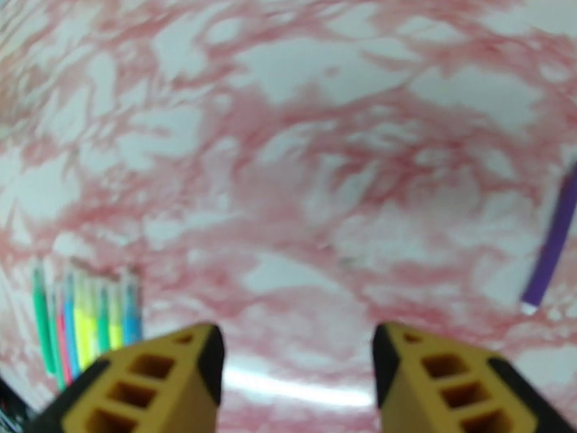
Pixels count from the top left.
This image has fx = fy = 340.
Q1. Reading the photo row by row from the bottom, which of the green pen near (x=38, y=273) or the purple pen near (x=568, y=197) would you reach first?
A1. the green pen

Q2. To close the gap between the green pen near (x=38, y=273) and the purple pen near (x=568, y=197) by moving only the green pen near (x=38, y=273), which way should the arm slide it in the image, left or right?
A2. right

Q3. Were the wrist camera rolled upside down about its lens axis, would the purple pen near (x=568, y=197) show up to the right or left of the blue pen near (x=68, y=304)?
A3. left

